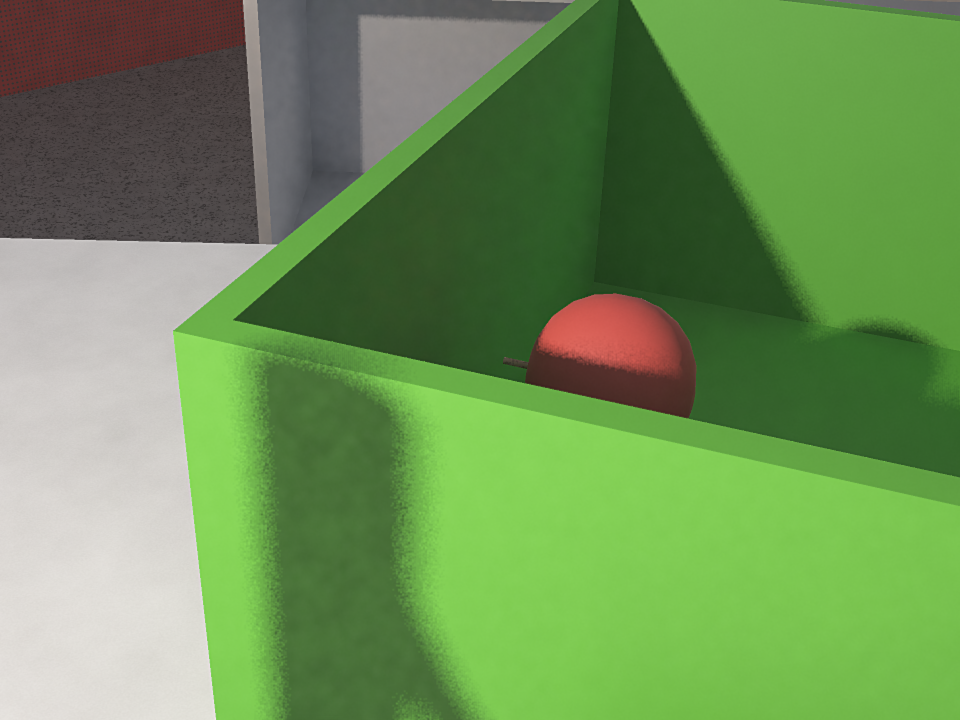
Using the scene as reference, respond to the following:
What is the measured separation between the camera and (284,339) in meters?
0.292

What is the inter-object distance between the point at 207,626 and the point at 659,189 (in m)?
0.392

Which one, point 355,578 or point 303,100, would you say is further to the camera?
point 303,100

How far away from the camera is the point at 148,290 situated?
2.212ft

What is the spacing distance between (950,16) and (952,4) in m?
0.641

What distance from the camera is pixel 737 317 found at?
0.662m

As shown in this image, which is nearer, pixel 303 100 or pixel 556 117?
pixel 556 117

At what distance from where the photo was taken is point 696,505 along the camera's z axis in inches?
10.45

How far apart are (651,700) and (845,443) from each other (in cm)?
29.5

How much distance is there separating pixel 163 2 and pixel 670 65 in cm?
365.7

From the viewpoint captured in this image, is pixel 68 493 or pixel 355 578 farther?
pixel 68 493

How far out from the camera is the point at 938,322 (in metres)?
0.635

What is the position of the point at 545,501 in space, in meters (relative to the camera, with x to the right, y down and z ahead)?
(0.015, 0.032, 0.279)

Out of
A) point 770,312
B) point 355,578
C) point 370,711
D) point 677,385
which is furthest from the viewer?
point 770,312

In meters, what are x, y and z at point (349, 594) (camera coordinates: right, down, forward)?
(-0.034, 0.061, 0.316)

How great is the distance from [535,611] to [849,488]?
0.085 m

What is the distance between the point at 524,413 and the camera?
270 millimetres

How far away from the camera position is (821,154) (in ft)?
2.015

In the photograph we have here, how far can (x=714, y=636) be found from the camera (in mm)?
281

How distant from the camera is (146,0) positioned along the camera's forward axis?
12.824 feet

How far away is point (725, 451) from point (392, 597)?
100mm

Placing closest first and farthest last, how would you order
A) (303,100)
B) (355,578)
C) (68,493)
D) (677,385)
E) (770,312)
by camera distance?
(355,578), (677,385), (68,493), (770,312), (303,100)

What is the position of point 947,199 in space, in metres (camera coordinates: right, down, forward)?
(0.230, -0.079, 0.603)
